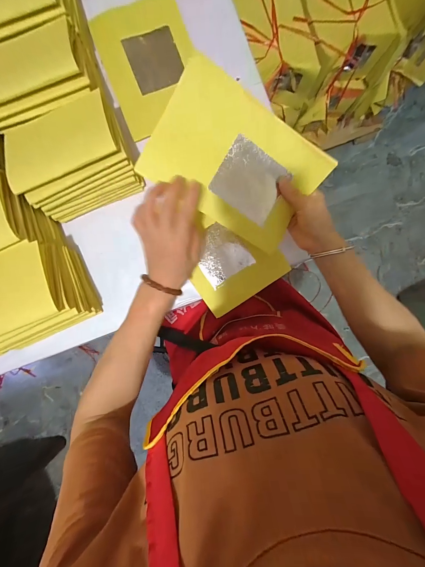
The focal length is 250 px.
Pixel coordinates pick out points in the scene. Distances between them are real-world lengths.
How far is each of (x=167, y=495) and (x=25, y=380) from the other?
159.5 cm

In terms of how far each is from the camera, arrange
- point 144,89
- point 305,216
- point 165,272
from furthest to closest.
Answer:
point 144,89 → point 305,216 → point 165,272

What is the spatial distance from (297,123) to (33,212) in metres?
1.009

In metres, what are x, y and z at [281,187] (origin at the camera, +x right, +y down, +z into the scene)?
(0.102, -0.142, 0.370)

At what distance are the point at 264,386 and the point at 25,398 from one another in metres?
1.703

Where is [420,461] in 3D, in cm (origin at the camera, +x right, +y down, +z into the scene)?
(12.5, 10.7, 15.0)

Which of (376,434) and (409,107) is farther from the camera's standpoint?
(409,107)

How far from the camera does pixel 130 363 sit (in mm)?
322

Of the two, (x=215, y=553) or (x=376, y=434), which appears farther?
(x=376, y=434)

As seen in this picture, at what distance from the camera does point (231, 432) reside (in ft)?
0.644

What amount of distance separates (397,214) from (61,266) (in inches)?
63.70

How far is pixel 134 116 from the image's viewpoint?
44.4 centimetres

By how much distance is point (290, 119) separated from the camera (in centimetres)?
98.7

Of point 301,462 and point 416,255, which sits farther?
point 416,255

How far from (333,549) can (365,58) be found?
119.0 centimetres

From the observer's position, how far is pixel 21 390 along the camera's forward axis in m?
1.385

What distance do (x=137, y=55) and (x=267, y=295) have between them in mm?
530

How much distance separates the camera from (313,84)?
785mm

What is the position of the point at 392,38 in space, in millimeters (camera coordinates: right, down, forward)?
(546, -743, 758)

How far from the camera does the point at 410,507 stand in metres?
0.132

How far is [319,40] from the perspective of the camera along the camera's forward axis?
736mm

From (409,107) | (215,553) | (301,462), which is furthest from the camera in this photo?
(409,107)

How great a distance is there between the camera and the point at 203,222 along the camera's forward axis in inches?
17.57
